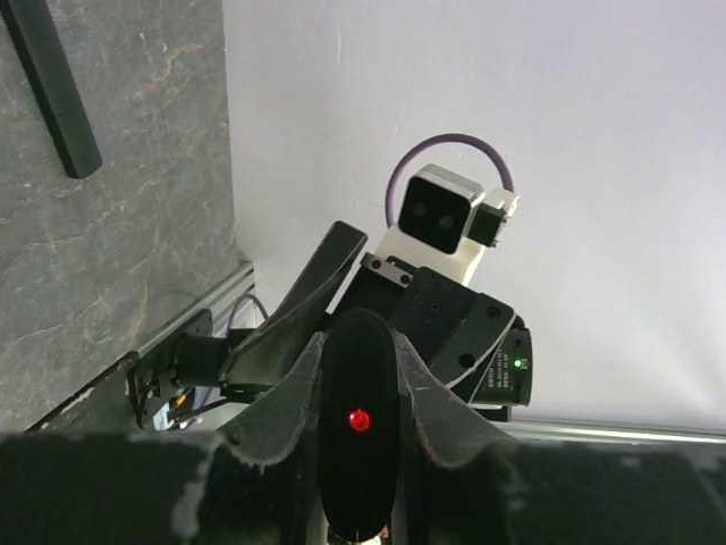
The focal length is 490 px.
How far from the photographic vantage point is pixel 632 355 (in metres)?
0.86

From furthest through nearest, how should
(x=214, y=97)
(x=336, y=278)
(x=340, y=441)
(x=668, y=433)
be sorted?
(x=668, y=433), (x=214, y=97), (x=336, y=278), (x=340, y=441)

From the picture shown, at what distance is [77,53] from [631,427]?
1.01 meters

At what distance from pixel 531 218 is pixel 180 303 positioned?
1.845ft

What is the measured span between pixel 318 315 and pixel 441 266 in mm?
88

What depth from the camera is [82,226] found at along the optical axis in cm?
44.0

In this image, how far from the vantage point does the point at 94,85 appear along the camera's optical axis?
44.7 centimetres

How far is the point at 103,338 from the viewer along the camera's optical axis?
48.0 cm

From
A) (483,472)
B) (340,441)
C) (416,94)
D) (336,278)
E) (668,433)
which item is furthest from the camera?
(668,433)

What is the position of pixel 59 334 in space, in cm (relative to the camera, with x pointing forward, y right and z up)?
(41.8, -26.0, -5.3)

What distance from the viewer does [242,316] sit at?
84.5 cm

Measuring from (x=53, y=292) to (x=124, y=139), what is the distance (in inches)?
6.90

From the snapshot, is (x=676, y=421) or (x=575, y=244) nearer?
(x=575, y=244)

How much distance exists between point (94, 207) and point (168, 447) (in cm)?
49.1

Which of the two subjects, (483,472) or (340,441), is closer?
(483,472)

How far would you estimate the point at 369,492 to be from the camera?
0.08 metres

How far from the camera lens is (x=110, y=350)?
19.37 inches

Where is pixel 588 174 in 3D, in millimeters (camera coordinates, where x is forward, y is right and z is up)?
(779, 362, 158)

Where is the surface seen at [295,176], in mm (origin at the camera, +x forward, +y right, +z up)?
(837, -115, 164)

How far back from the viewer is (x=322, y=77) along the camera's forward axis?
2.567ft

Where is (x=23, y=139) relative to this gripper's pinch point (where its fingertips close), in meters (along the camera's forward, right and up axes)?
(0.221, -0.258, 0.121)

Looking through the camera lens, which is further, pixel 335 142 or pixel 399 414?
pixel 335 142

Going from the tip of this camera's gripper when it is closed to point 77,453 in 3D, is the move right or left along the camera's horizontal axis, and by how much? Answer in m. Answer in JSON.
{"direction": "left", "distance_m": 0.019}

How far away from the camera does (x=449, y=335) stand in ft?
0.87

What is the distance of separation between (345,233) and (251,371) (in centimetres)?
10.5

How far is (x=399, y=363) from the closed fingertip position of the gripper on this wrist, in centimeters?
3.9

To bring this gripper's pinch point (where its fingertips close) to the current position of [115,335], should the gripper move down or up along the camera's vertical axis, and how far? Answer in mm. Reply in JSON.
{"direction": "down", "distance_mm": 44}
